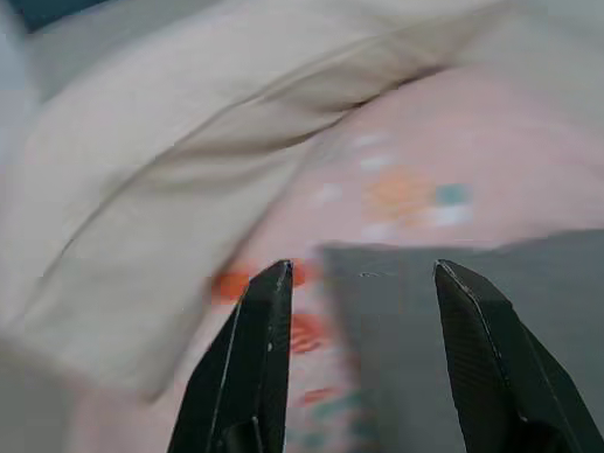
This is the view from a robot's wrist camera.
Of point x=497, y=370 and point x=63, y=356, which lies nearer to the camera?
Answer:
Point x=497, y=370.
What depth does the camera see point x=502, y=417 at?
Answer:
0.072 metres.
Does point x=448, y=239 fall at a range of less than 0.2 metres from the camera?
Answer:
No.
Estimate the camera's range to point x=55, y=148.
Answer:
0.328 metres.
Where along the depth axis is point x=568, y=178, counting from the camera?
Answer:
0.411 metres.
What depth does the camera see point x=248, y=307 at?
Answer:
0.090 metres.
